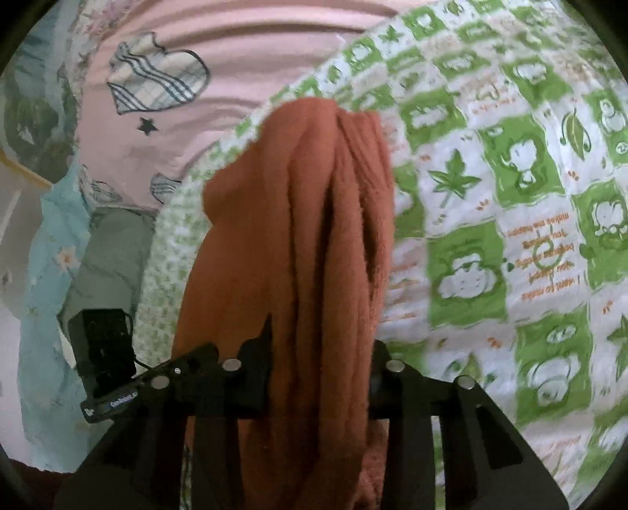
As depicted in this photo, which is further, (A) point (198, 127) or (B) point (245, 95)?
(A) point (198, 127)

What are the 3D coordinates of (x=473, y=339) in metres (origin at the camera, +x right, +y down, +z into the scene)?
(0.068, 0.034, 0.081)

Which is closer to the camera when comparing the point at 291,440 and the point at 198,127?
the point at 291,440

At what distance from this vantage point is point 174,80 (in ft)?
0.802

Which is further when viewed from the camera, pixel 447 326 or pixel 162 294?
pixel 162 294

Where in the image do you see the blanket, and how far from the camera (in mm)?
(510, 196), 79 mm

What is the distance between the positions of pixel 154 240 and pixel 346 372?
669 mm

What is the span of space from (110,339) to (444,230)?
1.040ft

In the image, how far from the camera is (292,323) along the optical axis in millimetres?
90

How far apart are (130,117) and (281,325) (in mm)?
463

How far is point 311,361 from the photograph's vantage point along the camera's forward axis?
81mm

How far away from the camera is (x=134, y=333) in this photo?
54.7cm

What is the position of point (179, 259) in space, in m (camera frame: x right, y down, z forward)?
(-0.231, 0.000, 0.384)

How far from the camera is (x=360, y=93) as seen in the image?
173 millimetres

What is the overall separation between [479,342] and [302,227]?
0.089m

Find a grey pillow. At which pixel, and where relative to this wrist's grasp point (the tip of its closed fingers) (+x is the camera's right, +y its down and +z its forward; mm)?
(106, 267), offset (-615, -12, 405)

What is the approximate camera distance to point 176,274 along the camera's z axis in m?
0.390

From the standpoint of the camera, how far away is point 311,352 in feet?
0.271

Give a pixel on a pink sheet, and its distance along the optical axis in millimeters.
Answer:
[243,67], 244 millimeters

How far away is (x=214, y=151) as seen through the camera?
371 mm
